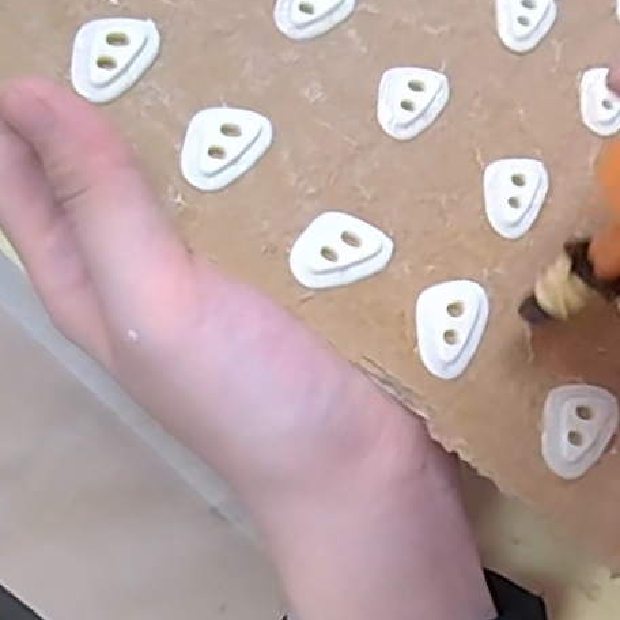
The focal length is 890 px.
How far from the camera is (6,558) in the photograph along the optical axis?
0.266 m

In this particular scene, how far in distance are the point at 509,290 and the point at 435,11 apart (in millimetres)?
81

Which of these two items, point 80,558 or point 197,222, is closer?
point 197,222

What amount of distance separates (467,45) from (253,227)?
0.288 feet

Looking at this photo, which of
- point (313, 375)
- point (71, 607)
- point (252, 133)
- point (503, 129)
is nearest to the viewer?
point (313, 375)

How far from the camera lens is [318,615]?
196 mm

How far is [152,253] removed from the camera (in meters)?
0.172

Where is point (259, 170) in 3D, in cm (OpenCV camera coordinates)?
(-1.2, -3.2, 20.3)

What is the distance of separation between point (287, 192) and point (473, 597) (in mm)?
102

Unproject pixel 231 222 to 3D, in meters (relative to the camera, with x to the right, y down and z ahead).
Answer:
(-0.017, -0.020, 0.196)

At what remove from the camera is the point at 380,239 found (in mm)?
207

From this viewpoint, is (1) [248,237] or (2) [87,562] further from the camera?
(2) [87,562]

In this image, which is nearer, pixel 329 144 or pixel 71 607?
pixel 329 144

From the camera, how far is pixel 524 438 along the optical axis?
0.672 feet

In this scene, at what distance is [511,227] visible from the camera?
0.223m

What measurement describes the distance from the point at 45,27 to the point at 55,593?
6.50 inches

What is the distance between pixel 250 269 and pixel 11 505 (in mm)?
129

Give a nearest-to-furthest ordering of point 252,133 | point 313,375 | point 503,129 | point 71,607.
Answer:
point 313,375
point 252,133
point 503,129
point 71,607

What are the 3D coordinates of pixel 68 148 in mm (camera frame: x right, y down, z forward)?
(-47, -31, 170)

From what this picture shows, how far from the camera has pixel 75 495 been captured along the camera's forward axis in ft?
0.891

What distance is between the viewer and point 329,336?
0.194m

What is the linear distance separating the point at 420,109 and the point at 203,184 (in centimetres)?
6.3

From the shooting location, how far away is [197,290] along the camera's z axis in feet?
0.570
